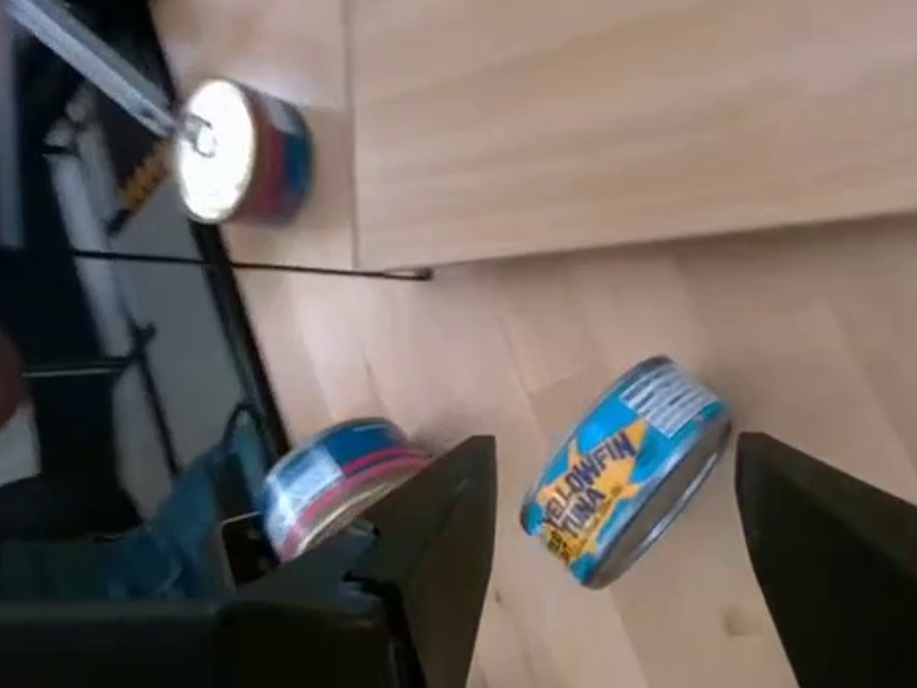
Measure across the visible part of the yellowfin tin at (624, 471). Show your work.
Physical size ≈ 7.6 cm
Edge pixels: (555, 555), (699, 382)
Apparent size = √((699 − 555)² + (555 − 382)²) = 225 px
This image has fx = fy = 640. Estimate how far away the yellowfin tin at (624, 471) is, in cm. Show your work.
Distance = focal length × physical size / apparent size = 640 × 7.6 / 225 = 21.6 cm
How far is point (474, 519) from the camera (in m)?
0.09
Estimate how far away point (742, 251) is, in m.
0.26
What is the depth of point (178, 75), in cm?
46.9
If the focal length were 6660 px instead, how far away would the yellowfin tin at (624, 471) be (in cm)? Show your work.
Distance = focal length × physical size / apparent size = 6660 × 7.6 / 225 = 225.0 cm
